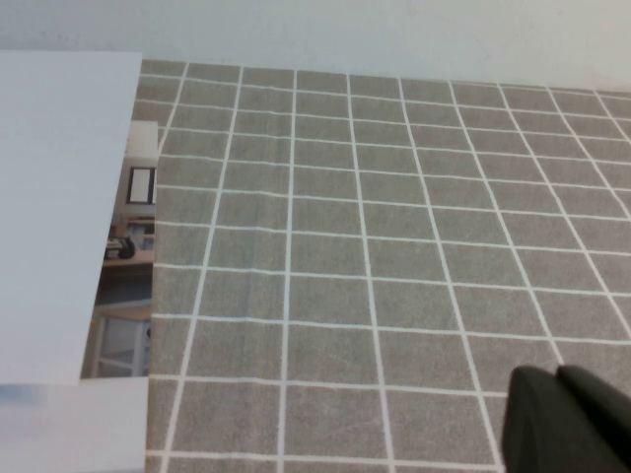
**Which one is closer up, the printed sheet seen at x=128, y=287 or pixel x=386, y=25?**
the printed sheet seen at x=128, y=287

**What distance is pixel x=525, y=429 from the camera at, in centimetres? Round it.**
Maybe 10cm.

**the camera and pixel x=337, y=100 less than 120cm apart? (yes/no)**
yes

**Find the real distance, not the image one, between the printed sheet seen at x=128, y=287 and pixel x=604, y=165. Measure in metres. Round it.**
Roughly 0.38m.

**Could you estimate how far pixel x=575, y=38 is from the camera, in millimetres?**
It's roughly 548mm from the lens.

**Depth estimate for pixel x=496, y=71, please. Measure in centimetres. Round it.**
That's 56cm.

